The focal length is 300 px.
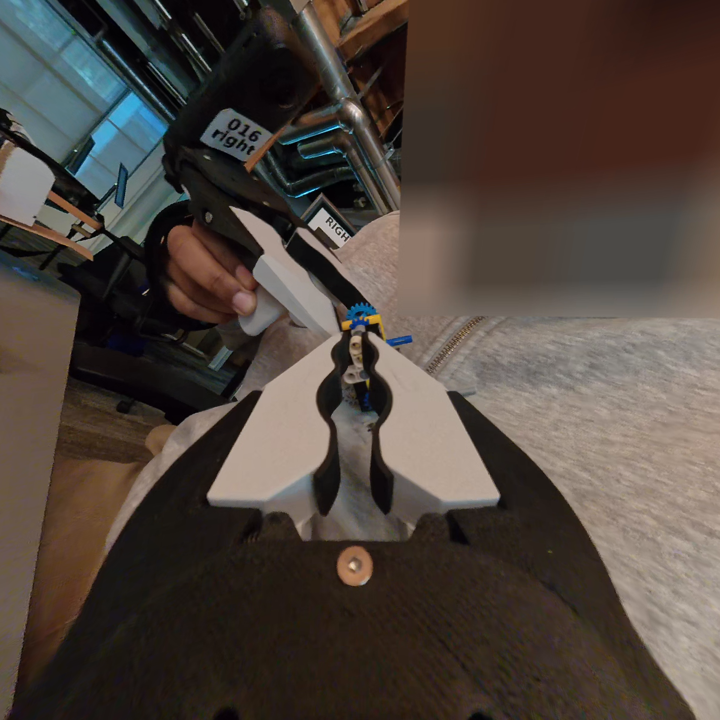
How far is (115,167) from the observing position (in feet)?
16.00

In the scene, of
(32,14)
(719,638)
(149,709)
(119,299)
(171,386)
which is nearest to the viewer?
(149,709)

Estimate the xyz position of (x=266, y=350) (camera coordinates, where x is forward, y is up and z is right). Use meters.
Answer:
(0.275, 0.008, -0.085)

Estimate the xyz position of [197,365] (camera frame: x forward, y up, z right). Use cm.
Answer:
(347.4, -6.3, -186.9)

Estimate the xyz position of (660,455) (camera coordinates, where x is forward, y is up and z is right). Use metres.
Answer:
(0.118, -0.037, 0.118)

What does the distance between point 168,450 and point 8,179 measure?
410 millimetres

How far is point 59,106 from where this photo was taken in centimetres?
429.8

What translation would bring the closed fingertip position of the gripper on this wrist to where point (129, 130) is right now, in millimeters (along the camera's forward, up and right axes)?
(4699, 3669, -3701)

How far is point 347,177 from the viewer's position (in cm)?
309.5

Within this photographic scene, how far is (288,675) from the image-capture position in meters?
0.04

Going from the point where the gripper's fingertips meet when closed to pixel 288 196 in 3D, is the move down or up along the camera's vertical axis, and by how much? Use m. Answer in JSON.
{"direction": "up", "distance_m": 2.134}

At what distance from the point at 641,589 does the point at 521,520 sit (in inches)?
3.36

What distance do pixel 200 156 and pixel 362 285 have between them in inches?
5.49

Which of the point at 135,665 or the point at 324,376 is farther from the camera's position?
the point at 324,376

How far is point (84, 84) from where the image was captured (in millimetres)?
4363

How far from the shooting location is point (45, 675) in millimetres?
42

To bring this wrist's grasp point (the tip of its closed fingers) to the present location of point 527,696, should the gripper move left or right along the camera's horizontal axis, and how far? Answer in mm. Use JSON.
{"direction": "right", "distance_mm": 21}

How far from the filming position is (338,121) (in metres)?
2.30

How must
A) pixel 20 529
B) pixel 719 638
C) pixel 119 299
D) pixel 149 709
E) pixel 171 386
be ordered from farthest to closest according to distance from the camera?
pixel 119 299, pixel 171 386, pixel 20 529, pixel 719 638, pixel 149 709

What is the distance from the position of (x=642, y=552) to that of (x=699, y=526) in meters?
0.02

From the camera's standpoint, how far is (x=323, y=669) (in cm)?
4.0

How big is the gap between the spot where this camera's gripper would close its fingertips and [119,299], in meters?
1.85

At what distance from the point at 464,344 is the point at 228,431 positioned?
14.1cm

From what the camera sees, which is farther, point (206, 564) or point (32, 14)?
point (32, 14)

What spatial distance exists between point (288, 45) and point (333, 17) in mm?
3411

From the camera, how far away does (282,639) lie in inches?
1.67

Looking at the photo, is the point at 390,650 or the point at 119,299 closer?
the point at 390,650
